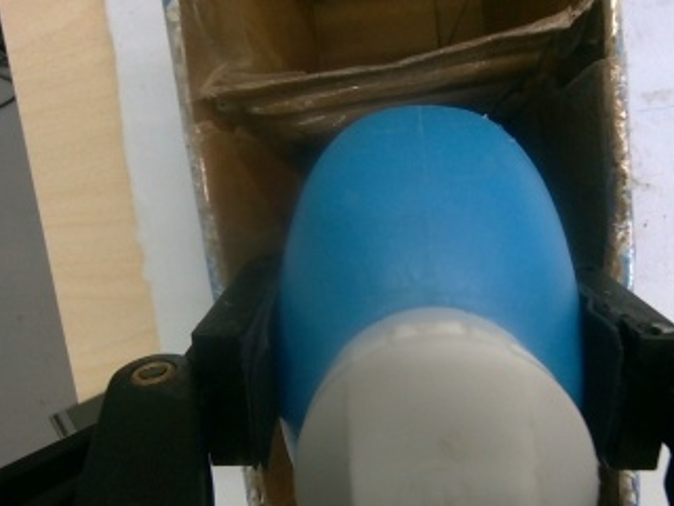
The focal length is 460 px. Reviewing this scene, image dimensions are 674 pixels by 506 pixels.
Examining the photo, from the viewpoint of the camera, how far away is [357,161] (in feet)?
0.291

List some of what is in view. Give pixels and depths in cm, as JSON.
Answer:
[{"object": "blue bottle", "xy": [420, 230], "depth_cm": 7.7}]

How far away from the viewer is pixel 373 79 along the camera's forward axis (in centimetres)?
11.7

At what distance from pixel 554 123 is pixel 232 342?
11.2 cm

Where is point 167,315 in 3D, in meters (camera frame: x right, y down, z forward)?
(-0.114, 0.042, 0.320)

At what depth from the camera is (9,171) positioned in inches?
44.32

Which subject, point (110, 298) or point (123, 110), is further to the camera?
point (110, 298)

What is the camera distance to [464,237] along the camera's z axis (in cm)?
7.7

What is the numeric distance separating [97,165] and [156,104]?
0.065 meters

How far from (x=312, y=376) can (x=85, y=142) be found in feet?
1.049

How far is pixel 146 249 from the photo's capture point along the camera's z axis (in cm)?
32.0

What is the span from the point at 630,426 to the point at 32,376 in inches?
53.94

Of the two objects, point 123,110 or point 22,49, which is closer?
point 123,110

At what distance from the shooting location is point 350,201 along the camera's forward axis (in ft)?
0.276

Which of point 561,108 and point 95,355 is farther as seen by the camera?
point 95,355

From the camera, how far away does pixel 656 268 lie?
0.824 feet

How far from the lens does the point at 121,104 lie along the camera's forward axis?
0.312m

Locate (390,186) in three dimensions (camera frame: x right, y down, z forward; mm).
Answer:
(10, -12, 83)
